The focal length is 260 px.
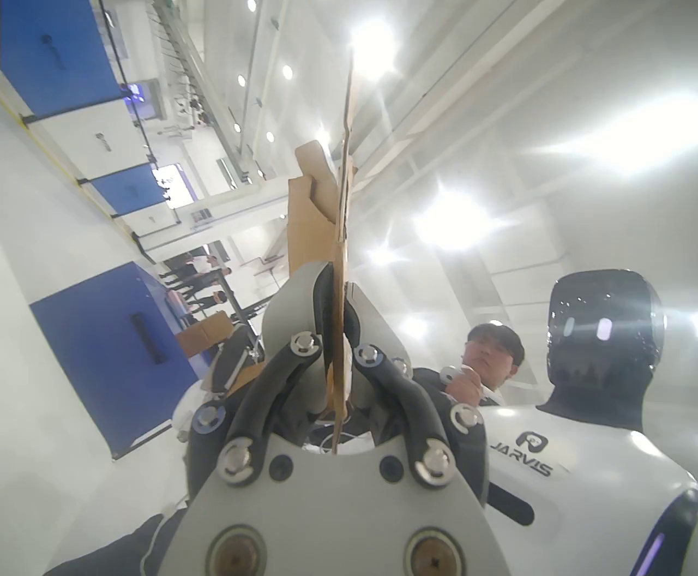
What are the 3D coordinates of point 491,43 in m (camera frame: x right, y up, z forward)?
(2.263, 3.619, 3.575)

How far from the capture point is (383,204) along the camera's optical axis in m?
6.611

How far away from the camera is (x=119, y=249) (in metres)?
4.283

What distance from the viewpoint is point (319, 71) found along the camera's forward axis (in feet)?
15.178

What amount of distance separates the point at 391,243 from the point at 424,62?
3648 mm

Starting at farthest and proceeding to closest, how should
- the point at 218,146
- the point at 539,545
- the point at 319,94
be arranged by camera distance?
the point at 218,146 > the point at 319,94 > the point at 539,545

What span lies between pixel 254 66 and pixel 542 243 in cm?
617.5

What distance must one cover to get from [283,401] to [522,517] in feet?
1.172

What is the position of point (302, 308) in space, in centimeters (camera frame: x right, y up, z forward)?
(-1.4, -0.8, 10.2)

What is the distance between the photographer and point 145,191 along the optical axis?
4499 mm

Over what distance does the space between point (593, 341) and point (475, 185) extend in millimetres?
5633

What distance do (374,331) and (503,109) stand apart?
5871mm

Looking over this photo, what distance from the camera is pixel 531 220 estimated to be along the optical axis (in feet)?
15.109

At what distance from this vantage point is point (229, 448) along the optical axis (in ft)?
0.196

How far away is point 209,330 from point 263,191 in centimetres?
637.6

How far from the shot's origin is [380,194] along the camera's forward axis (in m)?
6.600

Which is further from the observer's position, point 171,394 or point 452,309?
point 452,309

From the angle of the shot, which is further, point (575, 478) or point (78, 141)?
point (78, 141)

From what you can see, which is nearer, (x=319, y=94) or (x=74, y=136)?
(x=74, y=136)

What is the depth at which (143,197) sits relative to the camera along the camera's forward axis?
179.58 inches

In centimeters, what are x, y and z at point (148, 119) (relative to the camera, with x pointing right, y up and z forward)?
(-482.8, 427.0, 626.7)

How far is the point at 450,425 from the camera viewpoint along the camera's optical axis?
0.239 feet

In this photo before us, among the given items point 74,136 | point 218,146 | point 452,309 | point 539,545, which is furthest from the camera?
point 218,146
